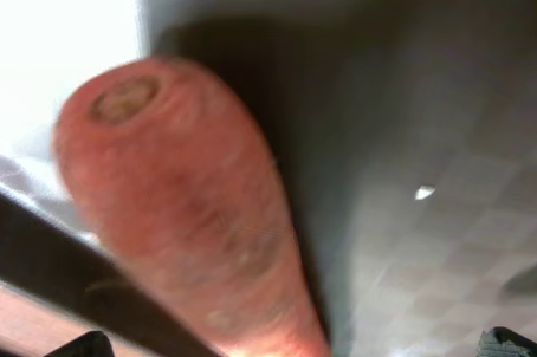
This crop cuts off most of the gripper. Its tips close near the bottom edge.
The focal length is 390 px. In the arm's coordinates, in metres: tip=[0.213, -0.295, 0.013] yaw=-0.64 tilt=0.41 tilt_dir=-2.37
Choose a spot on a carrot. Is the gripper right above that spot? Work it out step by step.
Carrot: at (170, 177)
Spot straight below the gripper: (292, 349)
Gap right in the picture ≈ -0.016 m
Gap up in the picture ≈ 0.060 m
Picture right, in the arm's axes = (cos(yaw), sin(yaw)) = (cos(-0.64), sin(-0.64)) = (0.802, -0.597)
Picture up, in the arm's axes = (-sin(yaw), cos(yaw)) = (0.597, 0.802)
Move = gap right * picture right + gap up * picture up = -0.016 * (0.802, -0.597) + 0.060 * (0.597, 0.802) = (0.023, 0.058) m
Target = tip + move = (0.213, -0.295) + (0.023, 0.058) = (0.236, -0.237) m
Distance to move = sqrt(0.023^2 + 0.058^2) = 0.062 m
Lined up (within 0.02 m)? 0.062 >= 0.02, so no
